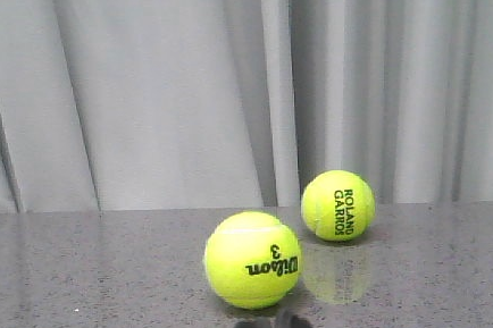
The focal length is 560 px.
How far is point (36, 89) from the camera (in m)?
0.62
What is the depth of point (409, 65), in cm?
61.6
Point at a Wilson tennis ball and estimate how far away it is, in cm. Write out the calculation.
Pixel: (253, 257)
Endpoints: (203, 259), (301, 259)
Apparent size = 301 - 203 = 98 px
True size: about 6.7 cm
Distance = focal length * true size / apparent size = 560 * 6.7 / 98 = 38.3 cm
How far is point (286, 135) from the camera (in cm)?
63.8
